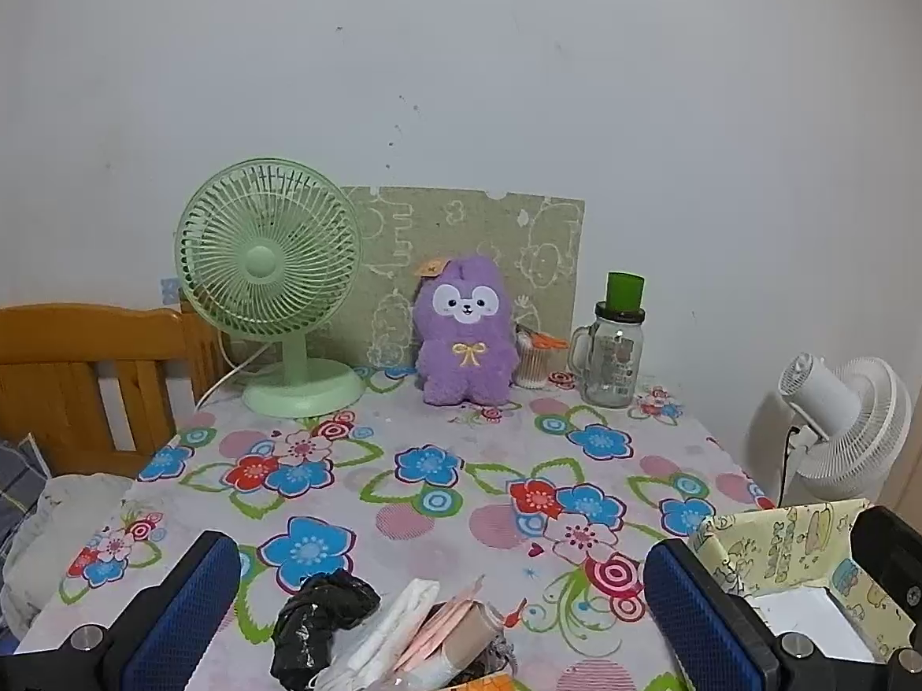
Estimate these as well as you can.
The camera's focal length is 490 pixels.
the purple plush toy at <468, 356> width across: 13 centimetres
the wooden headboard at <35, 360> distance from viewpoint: 70 centimetres
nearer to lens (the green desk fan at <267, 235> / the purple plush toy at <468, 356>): the green desk fan
